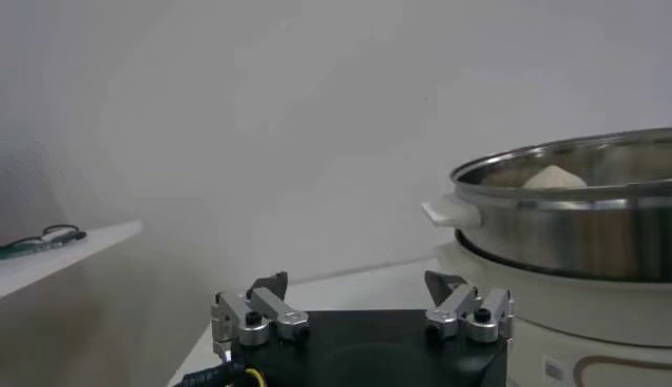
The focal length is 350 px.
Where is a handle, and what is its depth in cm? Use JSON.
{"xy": [452, 212], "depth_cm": 33.8}
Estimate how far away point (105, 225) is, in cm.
71.3
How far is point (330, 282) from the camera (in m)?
0.709
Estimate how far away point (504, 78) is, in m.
0.660
